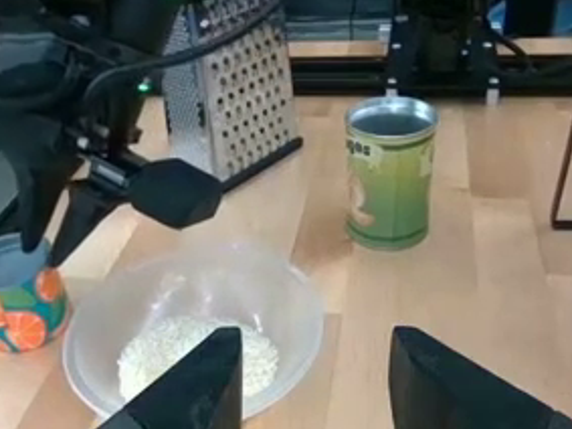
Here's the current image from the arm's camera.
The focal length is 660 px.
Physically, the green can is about 0.114 m in length.
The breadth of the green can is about 0.060 m.
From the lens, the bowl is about 0.453 m away.
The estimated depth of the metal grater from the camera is 0.578 m.
